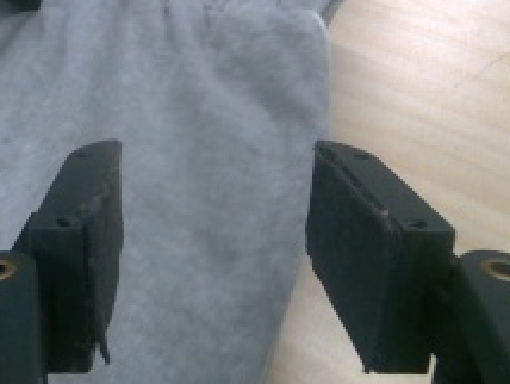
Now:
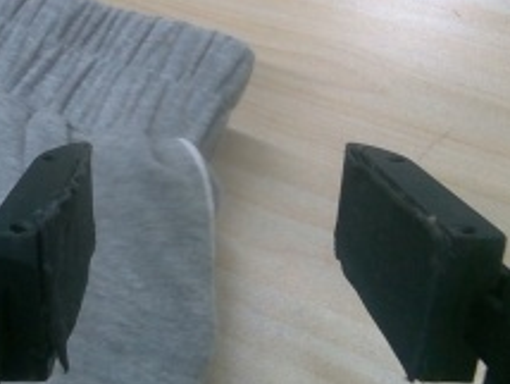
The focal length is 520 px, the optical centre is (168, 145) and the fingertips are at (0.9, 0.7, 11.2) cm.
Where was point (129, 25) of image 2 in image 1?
out of view
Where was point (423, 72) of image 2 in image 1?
[487, 9]
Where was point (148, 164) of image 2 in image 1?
[285, 21]
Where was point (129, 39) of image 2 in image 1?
out of view
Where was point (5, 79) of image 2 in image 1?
out of view
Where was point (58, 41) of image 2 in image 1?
out of view
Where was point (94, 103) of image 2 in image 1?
out of view
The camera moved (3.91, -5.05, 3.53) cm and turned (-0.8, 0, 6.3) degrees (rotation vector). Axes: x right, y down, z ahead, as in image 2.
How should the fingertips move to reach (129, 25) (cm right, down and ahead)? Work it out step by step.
In image 1: out of view, so can't triangulate
Depth: about 17.5 cm
Right of the camera = (x - centre x) * depth / focal length = (129 - 168) * 17.5 / 520 = -1.3 cm
Down from the camera = (y - centre y) * depth / focal length = (25 - 145) * 17.5 / 520 = -4.0 cm
From the fingertips = (right, down, depth) - fingertips = (-1.3, -4.0, 17.5) - (0.9, 0.7, 11.2) = (-2.2, -4.7, 6.3) cm
Between the fingers? no
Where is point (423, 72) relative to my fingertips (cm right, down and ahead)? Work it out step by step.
In image 1: (487, 9)
Lens distortion: small
With the camera's turn undone = (487, 9) rotated by (0.8, 0, -6.3) degrees = (471, -33)
Parallax in y = -33 - 72 = -105 px
Pixels from centre = -33 - 145 = -178 px
Depth = (focal length * move down - pixels from centre * move ahead) / parallax = (520 * (-5.05) - (-178) * 3.53) / (-105) = (-2626 - (-628.34)) / (-105) = -1997.66 / (-105) = 19.0 cm
Right of the camera = (x - centre x) * depth / focal length = (423 - 168) * 19.0 / 520 = 9.3 cm
Down from the camera = (y - centre y) * depth / focal length = (72 - 145) * 19.0 / 520 = -2.7 cm
From the fingertips = (right, down, depth) - fingertips = (9.3, -2.7, 19.0) - (0.9, 0.7, 11.2) = (8.4, -3.4, 7.8) cm
Between the fingers? no
